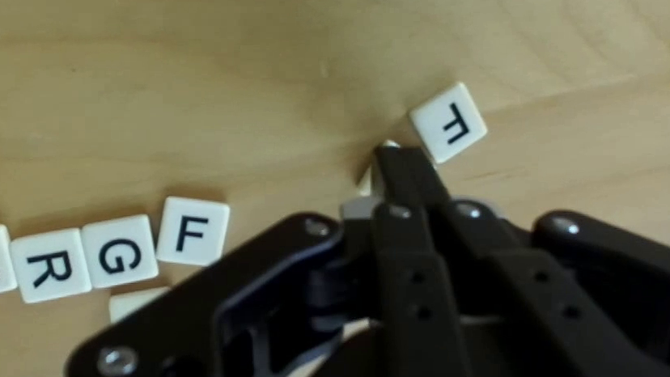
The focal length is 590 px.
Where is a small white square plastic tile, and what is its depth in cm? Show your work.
Position in the image: (192, 230)
Edge pixels: (160, 227), (225, 236)
Span in the image = sqrt((225 - 160)^2 + (236 - 227)^2) = 66 px
Real span: about 1.8 cm
Depth = focal length * real span / span in the image = 590 * 1.8 / 66 = 16.1 cm
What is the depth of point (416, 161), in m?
0.16
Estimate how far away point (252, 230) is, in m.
0.18
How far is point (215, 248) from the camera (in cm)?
17.2
